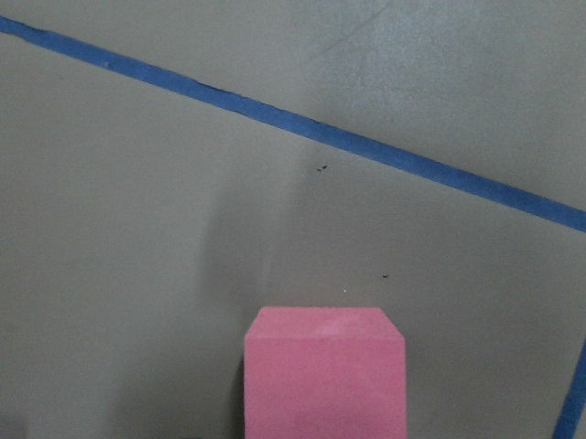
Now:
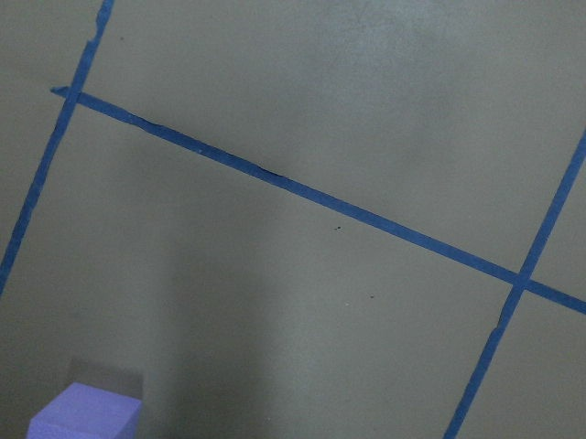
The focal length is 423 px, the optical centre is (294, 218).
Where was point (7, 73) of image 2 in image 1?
out of view
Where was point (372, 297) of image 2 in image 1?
[385, 277]
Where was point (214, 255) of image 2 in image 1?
[132, 222]
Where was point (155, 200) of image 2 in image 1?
[41, 143]
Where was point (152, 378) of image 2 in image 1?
[42, 425]
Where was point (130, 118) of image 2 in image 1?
[5, 25]
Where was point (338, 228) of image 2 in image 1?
[323, 168]
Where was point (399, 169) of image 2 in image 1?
[414, 70]
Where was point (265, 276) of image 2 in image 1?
[212, 252]
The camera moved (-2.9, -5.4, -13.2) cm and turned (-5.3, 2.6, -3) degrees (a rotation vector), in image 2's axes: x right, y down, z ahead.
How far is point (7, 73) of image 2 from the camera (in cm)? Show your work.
Same point in image 1: out of view, so can't triangulate
Estimated depth ~ 34.2 cm
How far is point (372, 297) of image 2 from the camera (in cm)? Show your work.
Same point in image 1: (385, 277)
Lens distortion: small
With the camera's turn undone = (385, 277) rotated by (5.3, -2.6, 3) degrees = (362, 241)
Parallax in y = 241 - 297 = -56 px
Pixels from centre = 241 - 218 = 23 px
Depth = (focal length * move down - pixels from centre * move ahead) / parallax = (423 * (-5.4) - 23 * (-13.2)) / (-56) = (-2284.2 - (-303.6)) / (-56) = -1980.6 / (-56) = 35.4 cm
